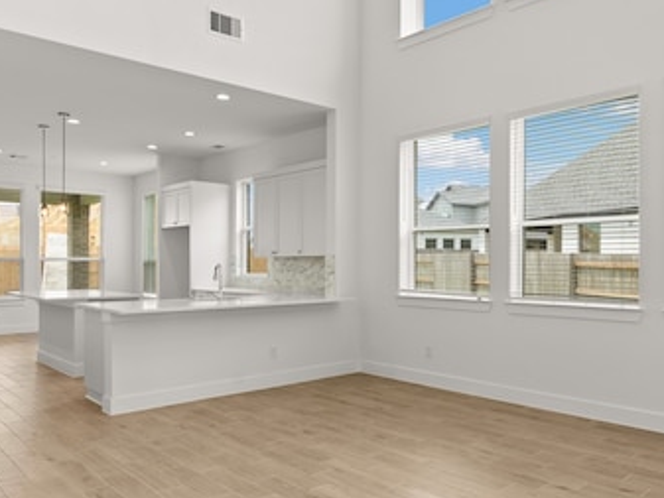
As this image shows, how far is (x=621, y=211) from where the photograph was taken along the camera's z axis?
14.0 ft

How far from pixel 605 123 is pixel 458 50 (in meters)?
1.67

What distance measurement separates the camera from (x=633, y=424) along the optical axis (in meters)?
4.02

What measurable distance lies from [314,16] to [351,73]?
697 millimetres

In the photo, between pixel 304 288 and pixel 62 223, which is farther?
pixel 62 223

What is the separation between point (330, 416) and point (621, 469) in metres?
2.13

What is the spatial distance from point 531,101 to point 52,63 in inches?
153

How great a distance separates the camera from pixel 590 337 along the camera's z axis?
14.2 feet

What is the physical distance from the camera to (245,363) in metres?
5.42

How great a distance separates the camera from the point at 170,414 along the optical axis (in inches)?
180

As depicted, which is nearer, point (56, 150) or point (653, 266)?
point (653, 266)

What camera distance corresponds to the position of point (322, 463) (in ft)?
11.2

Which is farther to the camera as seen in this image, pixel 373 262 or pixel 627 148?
pixel 373 262

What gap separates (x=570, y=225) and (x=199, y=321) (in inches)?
128

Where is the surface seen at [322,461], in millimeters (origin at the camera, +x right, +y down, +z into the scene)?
(-53, 1300, 3456)

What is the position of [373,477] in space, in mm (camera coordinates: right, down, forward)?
(240, 1296, 3185)

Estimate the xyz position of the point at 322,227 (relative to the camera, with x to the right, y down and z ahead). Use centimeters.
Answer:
(-10, -24, 665)

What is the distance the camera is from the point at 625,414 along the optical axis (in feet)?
13.4

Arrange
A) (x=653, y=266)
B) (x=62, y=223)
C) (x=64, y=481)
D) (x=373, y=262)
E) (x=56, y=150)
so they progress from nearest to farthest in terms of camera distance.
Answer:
(x=64, y=481) → (x=653, y=266) → (x=373, y=262) → (x=56, y=150) → (x=62, y=223)

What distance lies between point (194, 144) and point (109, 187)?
355 cm

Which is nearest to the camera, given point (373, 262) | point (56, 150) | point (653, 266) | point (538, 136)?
point (653, 266)

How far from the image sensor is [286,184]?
7225 millimetres

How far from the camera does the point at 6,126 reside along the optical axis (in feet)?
23.3
